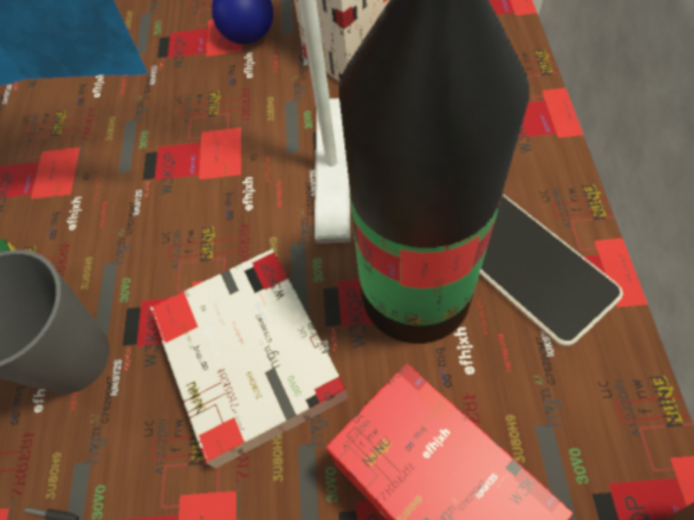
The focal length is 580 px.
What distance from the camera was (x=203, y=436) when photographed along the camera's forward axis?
40.5 cm

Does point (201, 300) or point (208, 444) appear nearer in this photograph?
point (208, 444)

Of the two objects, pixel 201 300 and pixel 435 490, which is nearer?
pixel 435 490

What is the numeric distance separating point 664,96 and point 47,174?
776mm

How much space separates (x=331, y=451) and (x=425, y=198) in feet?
0.56

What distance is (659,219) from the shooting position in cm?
84.4

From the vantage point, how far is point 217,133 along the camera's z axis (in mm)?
570

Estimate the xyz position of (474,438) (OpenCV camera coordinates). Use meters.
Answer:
(0.075, 0.106, 0.351)

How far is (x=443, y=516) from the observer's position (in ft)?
1.09

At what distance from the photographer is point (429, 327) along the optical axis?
425mm

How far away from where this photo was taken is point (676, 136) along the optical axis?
0.78 m

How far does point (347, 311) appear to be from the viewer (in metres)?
0.47

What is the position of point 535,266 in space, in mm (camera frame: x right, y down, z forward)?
(150, 5, 469)

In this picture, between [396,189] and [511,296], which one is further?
[511,296]

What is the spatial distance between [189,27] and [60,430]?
45.6 centimetres

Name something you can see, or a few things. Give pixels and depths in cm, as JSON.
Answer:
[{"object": "ball", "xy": [242, 11], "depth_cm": 57.4}, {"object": "phone", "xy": [544, 276], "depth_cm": 46.5}, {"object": "plug", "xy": [54, 515], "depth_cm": 40.6}]

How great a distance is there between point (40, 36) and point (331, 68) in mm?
288

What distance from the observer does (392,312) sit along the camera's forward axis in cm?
41.2
